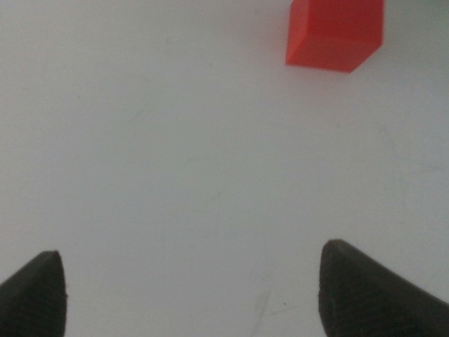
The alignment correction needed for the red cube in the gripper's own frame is 9.2 cm to the right and 5.1 cm up.
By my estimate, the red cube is 26.6 cm from the camera.
